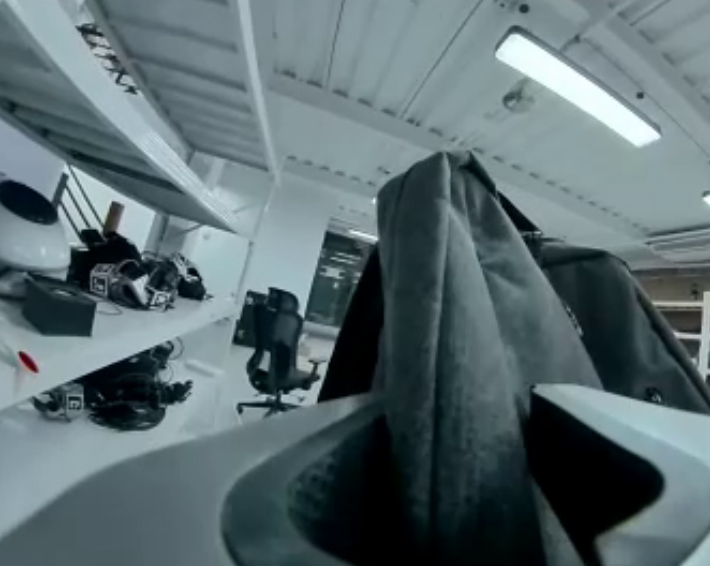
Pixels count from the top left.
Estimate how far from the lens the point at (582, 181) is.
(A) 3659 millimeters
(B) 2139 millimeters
(B)

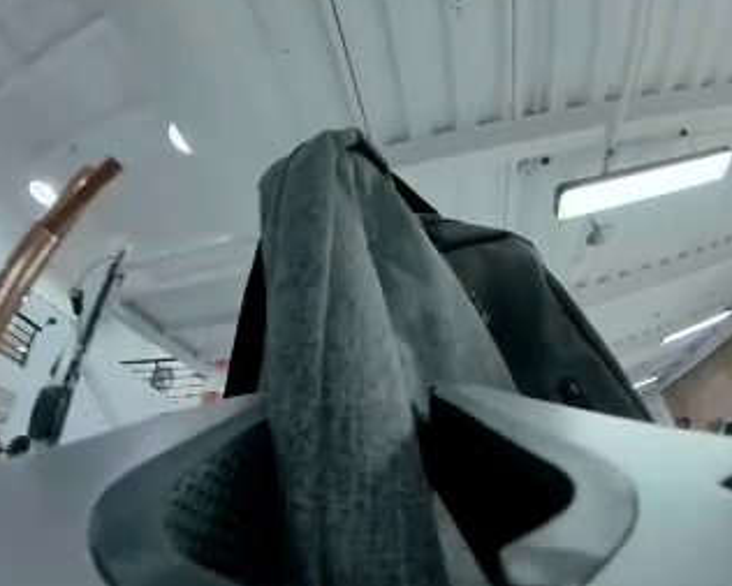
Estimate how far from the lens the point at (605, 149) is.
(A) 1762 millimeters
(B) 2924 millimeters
(A)

